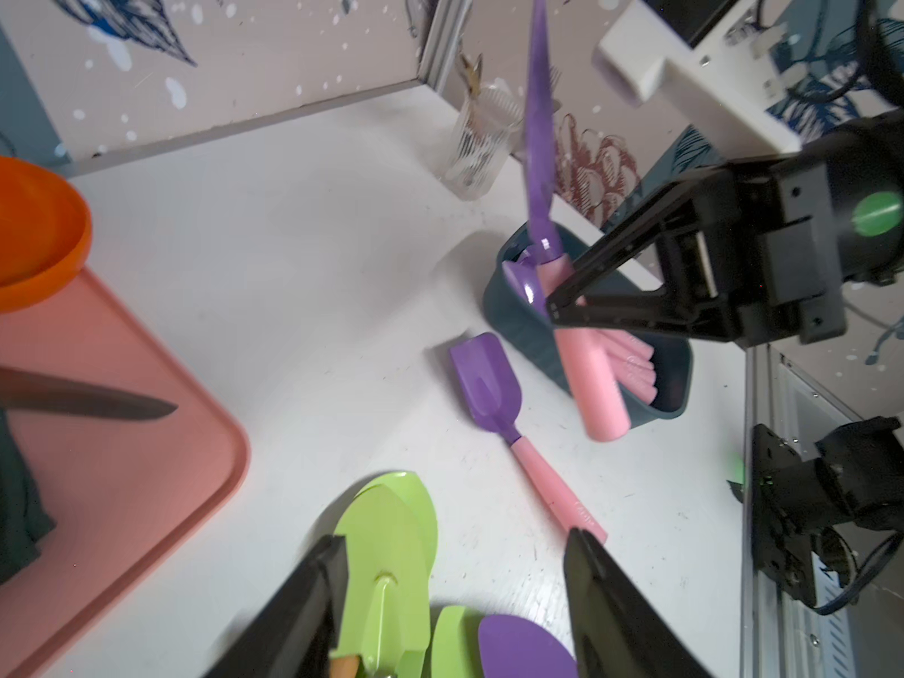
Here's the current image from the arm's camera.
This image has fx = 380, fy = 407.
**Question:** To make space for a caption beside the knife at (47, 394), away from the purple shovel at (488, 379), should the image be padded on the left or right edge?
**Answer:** left

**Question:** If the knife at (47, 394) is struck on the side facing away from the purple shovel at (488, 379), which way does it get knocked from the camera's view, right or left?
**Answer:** right

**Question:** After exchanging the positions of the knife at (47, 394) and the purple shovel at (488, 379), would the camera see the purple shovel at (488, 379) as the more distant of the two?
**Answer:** no

